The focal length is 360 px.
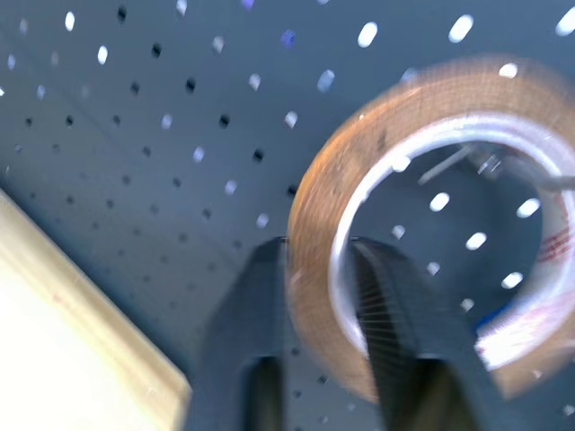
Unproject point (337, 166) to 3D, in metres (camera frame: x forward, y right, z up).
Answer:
(0.092, 0.014, 0.013)

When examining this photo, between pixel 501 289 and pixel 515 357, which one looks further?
pixel 501 289

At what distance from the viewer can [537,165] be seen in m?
0.097

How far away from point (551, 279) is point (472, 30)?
0.273 feet

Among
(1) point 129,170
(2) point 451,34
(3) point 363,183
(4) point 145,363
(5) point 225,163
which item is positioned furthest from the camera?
(4) point 145,363

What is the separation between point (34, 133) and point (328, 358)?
0.722 feet

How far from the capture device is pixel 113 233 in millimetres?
228

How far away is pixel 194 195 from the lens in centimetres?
18.6

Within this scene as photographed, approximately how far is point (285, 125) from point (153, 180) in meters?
0.087

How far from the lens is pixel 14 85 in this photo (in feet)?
0.675

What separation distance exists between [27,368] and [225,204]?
154mm

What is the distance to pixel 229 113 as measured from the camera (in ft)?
0.516

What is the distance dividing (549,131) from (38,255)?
29.0cm

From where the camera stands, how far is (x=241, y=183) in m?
0.170

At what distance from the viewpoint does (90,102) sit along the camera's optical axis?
18.9 cm

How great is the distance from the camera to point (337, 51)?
0.428 feet

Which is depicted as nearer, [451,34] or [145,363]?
[451,34]

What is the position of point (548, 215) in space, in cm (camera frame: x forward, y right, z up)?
(10.9, 8.3, 0.0)

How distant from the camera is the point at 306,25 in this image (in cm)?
13.1

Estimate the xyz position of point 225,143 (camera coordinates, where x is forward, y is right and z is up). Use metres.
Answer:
(0.164, -0.027, 0.033)

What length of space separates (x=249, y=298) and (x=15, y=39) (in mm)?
218

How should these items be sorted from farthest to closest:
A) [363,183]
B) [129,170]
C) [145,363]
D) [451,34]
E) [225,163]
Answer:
[145,363] → [129,170] → [225,163] → [451,34] → [363,183]

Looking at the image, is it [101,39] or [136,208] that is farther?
[136,208]
